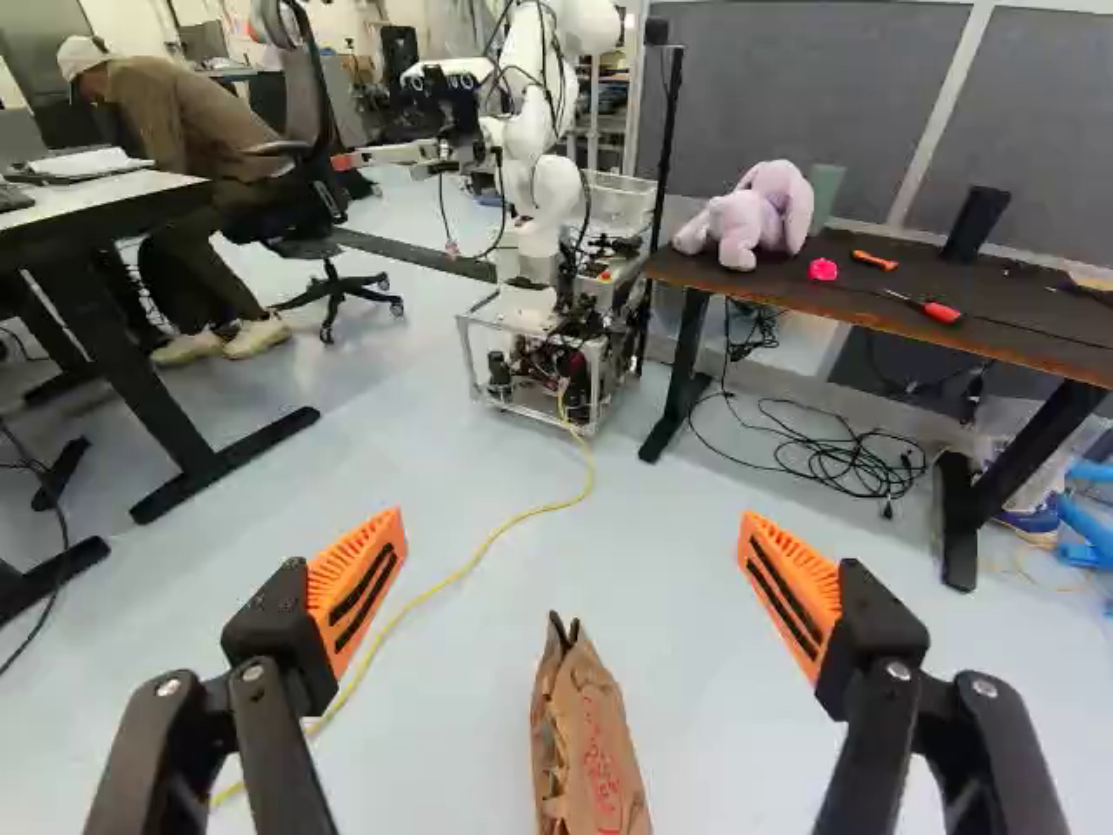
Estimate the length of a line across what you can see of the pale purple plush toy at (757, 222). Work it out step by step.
Actual span: about 26.9 cm
Endpoints: (719, 253), (809, 182)
Span in pixels = sqrt((809 - 719)^2 + (253 - 182)^2) = 115 px
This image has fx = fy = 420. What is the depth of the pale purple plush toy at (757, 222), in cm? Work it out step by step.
Distance from the camera = focal length * actual span / span in pixels = 420 * 26.9 / 115 = 98.2 cm
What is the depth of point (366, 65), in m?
5.219
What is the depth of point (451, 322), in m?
2.122
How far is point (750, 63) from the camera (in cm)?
120.3
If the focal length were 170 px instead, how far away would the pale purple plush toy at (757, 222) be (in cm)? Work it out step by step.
Distance from the camera = focal length * actual span / span in pixels = 170 * 26.9 / 115 = 39.8 cm
